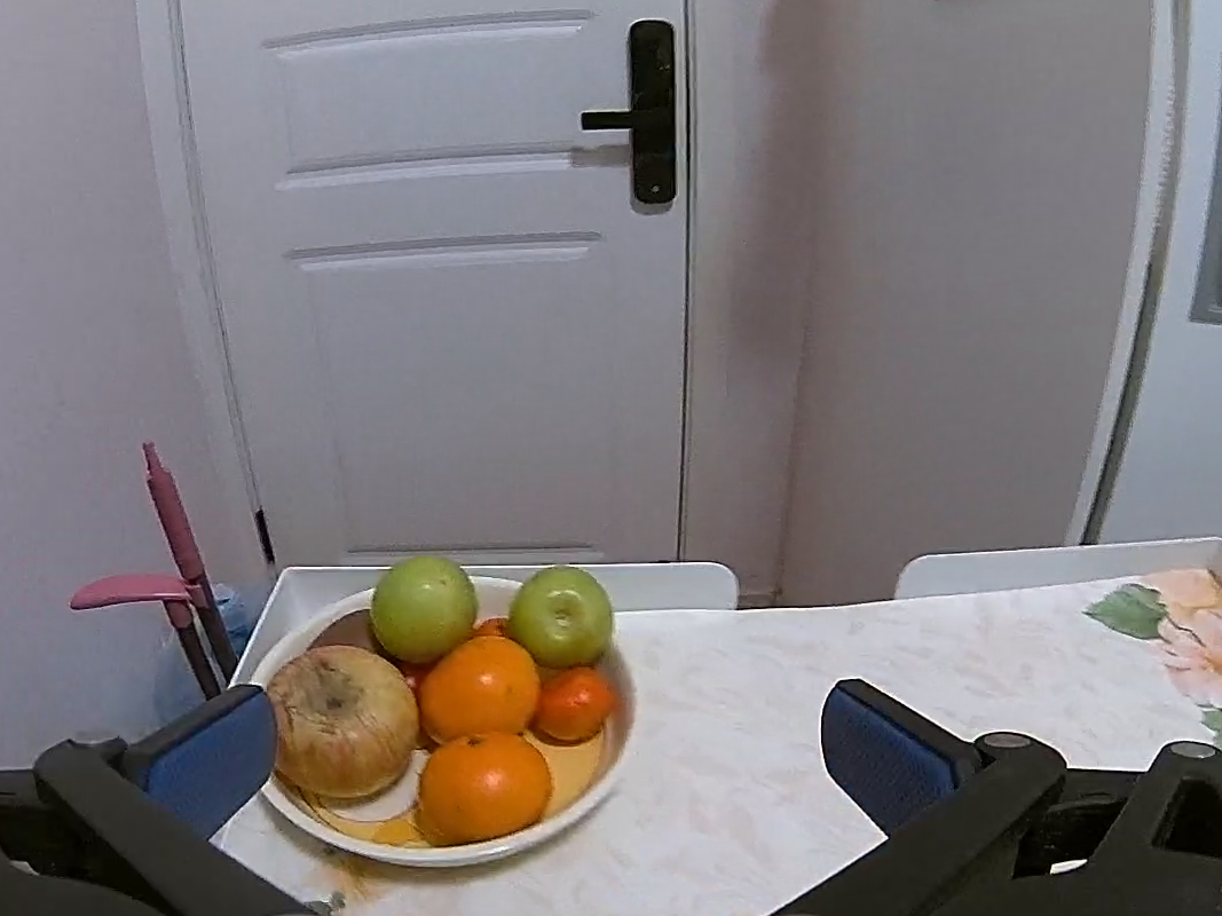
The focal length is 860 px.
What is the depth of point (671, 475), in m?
1.460
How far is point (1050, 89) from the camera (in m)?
0.522
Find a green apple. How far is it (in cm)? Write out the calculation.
Pixel: (562, 610)
Edge pixels: (526, 581), (600, 655)
Size in the image = sqrt((600 - 526)^2 + (655 - 581)^2) = 105 px
Actual size ≈ 5.2 cm
Distance from the camera = focal length * actual size / size in the image = 860 * 5.2 / 105 = 42.6 cm
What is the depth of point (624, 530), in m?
1.519
